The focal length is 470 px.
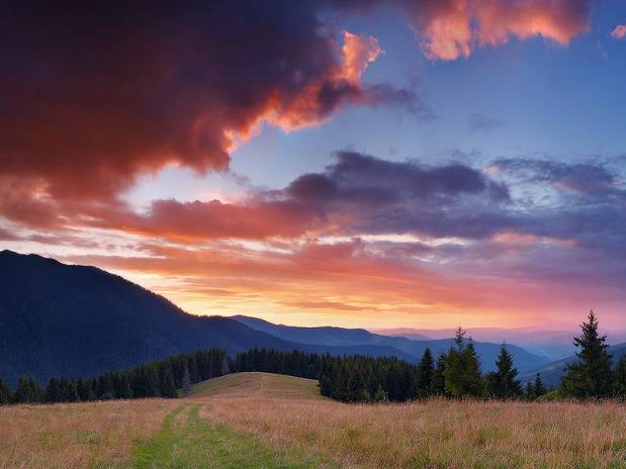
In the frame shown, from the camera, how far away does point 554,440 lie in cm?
1065

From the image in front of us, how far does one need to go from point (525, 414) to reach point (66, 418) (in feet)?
75.1

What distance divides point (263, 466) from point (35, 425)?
1636 centimetres

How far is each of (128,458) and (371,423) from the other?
7622mm

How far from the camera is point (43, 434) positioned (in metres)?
19.3

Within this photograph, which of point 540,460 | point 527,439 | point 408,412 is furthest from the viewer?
point 408,412

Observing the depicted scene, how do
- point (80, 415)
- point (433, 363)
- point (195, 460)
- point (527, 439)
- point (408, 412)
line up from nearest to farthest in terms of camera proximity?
point (527, 439) < point (195, 460) < point (408, 412) < point (80, 415) < point (433, 363)

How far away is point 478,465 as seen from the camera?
9.39 metres

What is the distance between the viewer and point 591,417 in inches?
525

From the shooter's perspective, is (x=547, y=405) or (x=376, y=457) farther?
(x=547, y=405)

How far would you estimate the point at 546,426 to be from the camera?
12.5 m

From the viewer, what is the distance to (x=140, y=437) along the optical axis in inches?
729

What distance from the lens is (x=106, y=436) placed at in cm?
1842

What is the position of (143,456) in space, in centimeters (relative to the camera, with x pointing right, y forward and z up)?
(-516, 1432, -674)

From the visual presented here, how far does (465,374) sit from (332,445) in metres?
40.3

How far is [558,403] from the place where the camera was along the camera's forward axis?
20346mm

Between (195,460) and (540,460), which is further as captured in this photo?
(195,460)

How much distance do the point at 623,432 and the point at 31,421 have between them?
25.2 m

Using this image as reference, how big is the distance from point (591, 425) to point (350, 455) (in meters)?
6.09

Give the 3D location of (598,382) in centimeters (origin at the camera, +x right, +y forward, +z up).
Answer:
(3315, 5471, -1722)

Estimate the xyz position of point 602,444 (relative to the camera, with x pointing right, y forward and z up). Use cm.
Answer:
(606, 987, -440)

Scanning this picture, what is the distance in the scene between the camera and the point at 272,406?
3397 centimetres

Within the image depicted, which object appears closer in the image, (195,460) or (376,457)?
(376,457)
